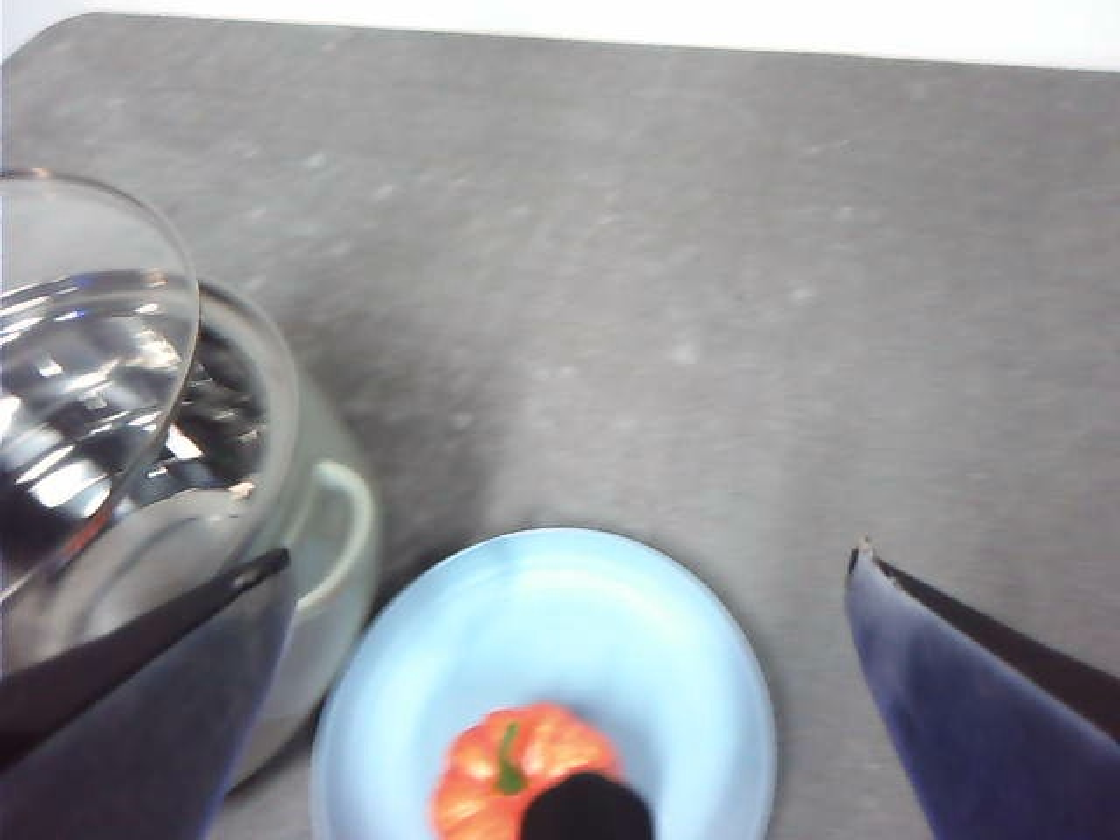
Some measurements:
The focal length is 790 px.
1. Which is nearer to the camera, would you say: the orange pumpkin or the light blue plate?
The orange pumpkin
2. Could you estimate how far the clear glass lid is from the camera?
38.1 centimeters
